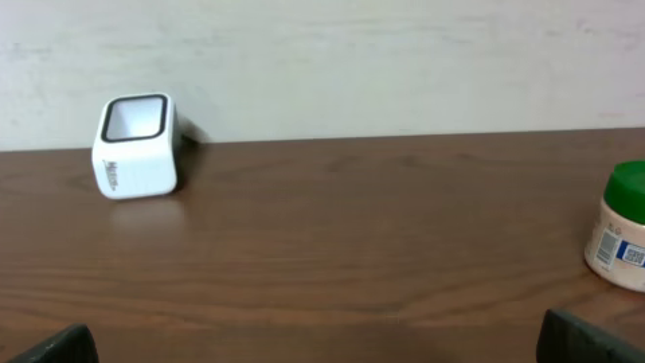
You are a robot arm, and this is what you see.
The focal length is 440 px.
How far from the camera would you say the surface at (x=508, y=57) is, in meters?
Approximately 0.575 m.

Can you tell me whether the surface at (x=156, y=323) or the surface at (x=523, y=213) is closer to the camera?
The surface at (x=156, y=323).

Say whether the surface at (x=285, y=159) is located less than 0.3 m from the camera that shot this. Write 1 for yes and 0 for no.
0

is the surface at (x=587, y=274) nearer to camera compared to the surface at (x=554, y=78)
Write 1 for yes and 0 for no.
1

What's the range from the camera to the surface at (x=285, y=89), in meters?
Approximately 0.600 m.

